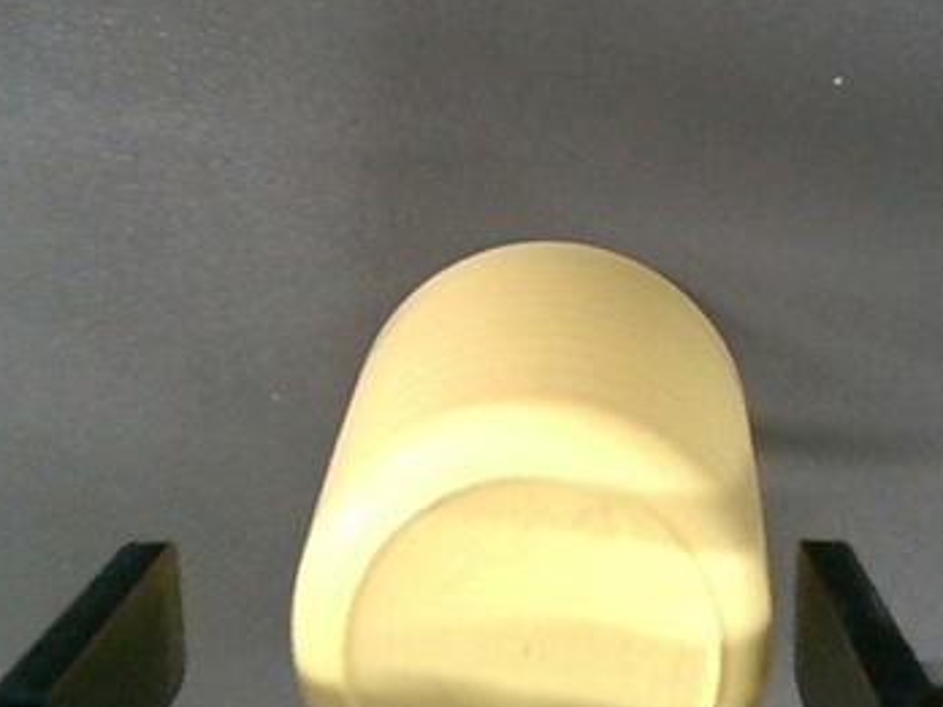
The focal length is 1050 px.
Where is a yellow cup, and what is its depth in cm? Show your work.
Position in the image: (532, 591)
Edge pixels: (304, 548), (762, 548)
Span in pixels = 762 - 304 = 458 px
True span ≈ 5.6 cm
Distance from the camera = focal length * true span / span in pixels = 1050 * 5.6 / 458 = 12.8 cm
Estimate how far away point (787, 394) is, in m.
0.200
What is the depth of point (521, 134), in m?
0.197
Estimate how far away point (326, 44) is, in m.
0.196
